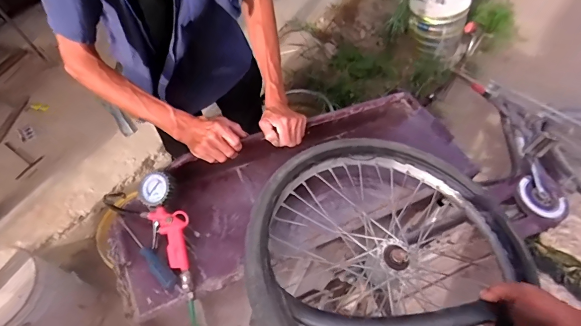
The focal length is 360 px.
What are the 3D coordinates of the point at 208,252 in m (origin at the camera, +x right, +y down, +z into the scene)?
(-0.170, 0.185, 0.748)

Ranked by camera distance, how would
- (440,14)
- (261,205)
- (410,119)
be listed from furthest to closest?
1. (440,14)
2. (410,119)
3. (261,205)

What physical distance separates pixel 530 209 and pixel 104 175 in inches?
70.48

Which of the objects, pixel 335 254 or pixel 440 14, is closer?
pixel 335 254

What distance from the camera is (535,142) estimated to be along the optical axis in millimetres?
1257

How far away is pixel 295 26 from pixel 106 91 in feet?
4.768

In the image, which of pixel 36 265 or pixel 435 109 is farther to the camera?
pixel 435 109

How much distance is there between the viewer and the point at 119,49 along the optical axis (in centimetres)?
102.9

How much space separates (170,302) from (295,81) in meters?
1.630

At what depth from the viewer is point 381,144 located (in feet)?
2.786

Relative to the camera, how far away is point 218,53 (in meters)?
1.159

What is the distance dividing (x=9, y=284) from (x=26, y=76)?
4.428 ft

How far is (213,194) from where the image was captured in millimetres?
806

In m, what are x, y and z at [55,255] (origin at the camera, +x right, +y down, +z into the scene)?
(-1.044, 0.410, 1.610)

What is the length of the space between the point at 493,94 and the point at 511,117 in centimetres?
14.6

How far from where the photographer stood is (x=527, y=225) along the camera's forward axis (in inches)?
49.50

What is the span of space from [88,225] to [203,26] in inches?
42.11

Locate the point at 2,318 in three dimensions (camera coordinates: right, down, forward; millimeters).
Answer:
(-928, 503, 1170)

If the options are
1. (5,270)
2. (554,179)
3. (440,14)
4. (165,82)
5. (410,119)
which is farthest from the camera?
(440,14)

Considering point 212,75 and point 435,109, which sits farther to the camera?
point 435,109

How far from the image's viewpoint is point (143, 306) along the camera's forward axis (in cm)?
65.6

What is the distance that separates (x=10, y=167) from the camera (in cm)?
177.7

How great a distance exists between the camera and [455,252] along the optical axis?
119.3 cm
